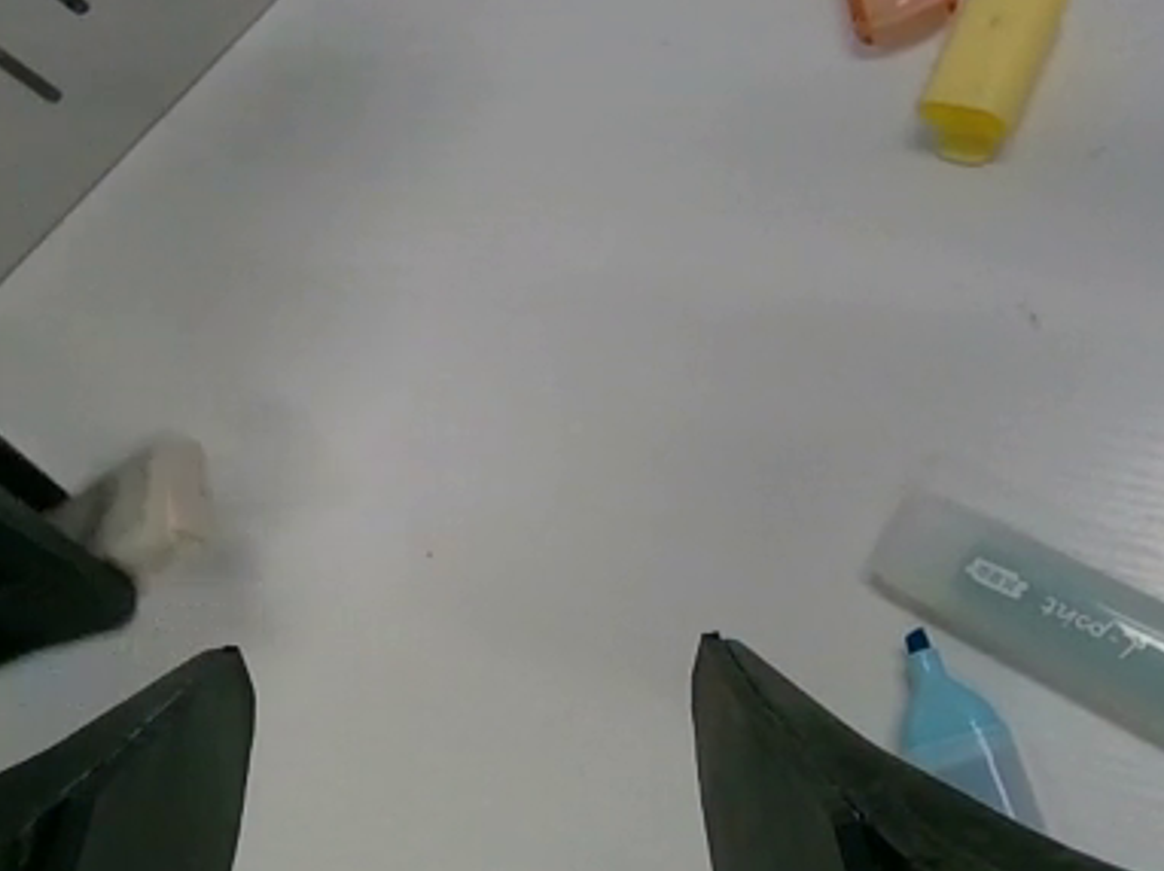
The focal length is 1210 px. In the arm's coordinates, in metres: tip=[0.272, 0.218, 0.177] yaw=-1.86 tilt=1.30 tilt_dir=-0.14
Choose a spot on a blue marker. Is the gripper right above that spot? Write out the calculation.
Blue marker: pixel (958, 741)
Going straight down, the gripper lands at: (805, 822)
Offset right in the picture ≈ 0.037 m
Offset up in the picture ≈ 0.013 m
Picture right, in the arm's axes = (cos(yaw), sin(yaw)) = (cos(-1.86), sin(-1.86)) = (-0.285, -0.958)
Picture up, in the arm's axes = (-sin(yaw), cos(yaw)) = (0.958, -0.285)
Move = offset right · picture right + offset up · picture up = 0.037 · (-0.285, -0.958) + 0.013 · (0.958, -0.285) = (0.002, -0.039) m
New position = tip + move = (0.272, 0.218) + (0.002, -0.039) = (0.274, 0.179) m
Distance to move = √(0.002² + (-0.039)²) = 0.039 m
Lined up (within 0.02 m)? 0.039 ≥ 0.02, so no
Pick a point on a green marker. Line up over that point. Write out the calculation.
Green marker: pixel (1116, 641)
Going straight down, the gripper lands at: (805, 822)
Offset right in the picture ≈ 0.071 m
Offset up in the picture ≈ 0.029 m
Picture right, in the arm's axes = (cos(yaw), sin(yaw)) = (cos(-1.86), sin(-1.86)) = (-0.285, -0.958)
Picture up, in the arm's axes = (-sin(yaw), cos(yaw)) = (0.958, -0.285)
Move = offset right · picture right + offset up · picture up = 0.071 · (-0.285, -0.958) + 0.029 · (0.958, -0.285) = (0.008, -0.076) m
New position = tip + move = (0.272, 0.218) + (0.008, -0.076) = (0.280, 0.142) m
Distance to move = √(0.008² + (-0.076)²) = 0.076 m
Lined up to begin with (within 0.02 m)? 0.076 ≥ 0.02, so no
